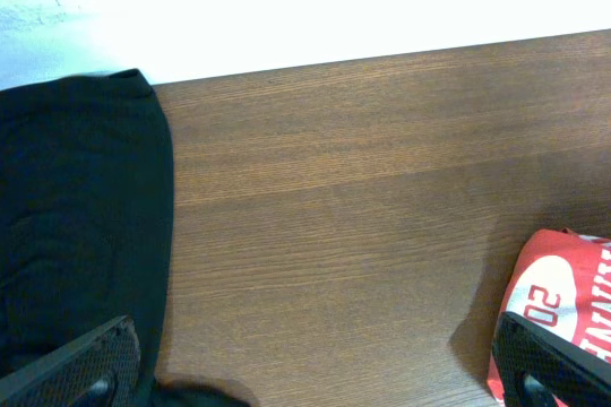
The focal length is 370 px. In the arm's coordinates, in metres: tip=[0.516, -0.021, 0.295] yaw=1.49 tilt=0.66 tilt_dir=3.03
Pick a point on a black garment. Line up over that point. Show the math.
Black garment: pixel (65, 145)
Going straight down, the gripper lands at: (309, 294)
Error right in the picture ≈ -0.273 m
Error up in the picture ≈ 0.157 m
Picture right, in the arm's axes = (cos(yaw), sin(yaw)) = (cos(1.49), sin(1.49)) = (0.081, 0.997)
Picture up, in the arm's axes = (-sin(yaw), cos(yaw)) = (-0.997, 0.081)
Move = error right × picture right + error up × picture up = -0.273 × (0.081, 0.997) + 0.157 × (-0.997, 0.081) = (-0.179, -0.259) m
New position = tip + move = (0.516, -0.021) + (-0.179, -0.259) = (0.337, -0.280) m
Length of the move = √((-0.179)² + (-0.259)²) = 0.315 m
Lined up before moving (within 0.02 m)? 0.315 ≥ 0.02, so no
